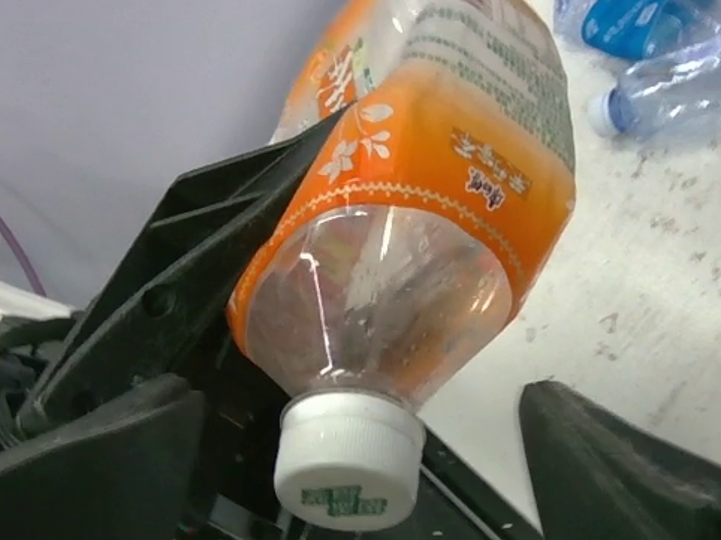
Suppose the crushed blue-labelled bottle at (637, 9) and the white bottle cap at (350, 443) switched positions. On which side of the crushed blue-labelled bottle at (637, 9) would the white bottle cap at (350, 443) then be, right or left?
right

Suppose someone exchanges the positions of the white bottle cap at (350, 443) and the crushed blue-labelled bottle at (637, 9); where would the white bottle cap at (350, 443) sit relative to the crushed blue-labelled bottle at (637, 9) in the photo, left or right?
right

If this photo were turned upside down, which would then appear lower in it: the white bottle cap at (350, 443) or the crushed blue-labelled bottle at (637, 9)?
the crushed blue-labelled bottle

